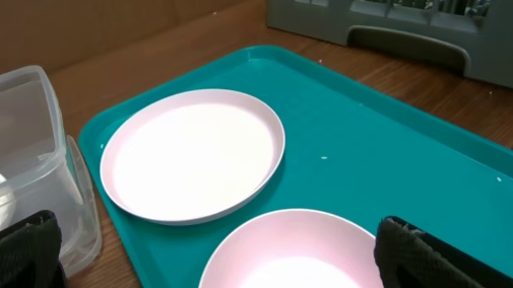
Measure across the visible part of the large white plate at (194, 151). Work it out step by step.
Physical size ≈ 18.3 cm
Edge pixels: (103, 187), (282, 128)
Size in pixels = √((282 - 103)² + (187 - 128)²) = 188 px
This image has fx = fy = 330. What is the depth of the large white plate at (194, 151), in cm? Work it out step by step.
Depth = focal length · physical size / size in pixels = 330 · 18.3 / 188 = 32.1 cm
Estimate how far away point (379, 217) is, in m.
0.262
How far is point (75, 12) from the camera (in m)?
0.553
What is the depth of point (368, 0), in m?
0.447
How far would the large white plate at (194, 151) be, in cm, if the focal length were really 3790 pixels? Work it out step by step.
Depth = focal length · physical size / size in pixels = 3790 · 18.3 / 188 = 368.9 cm
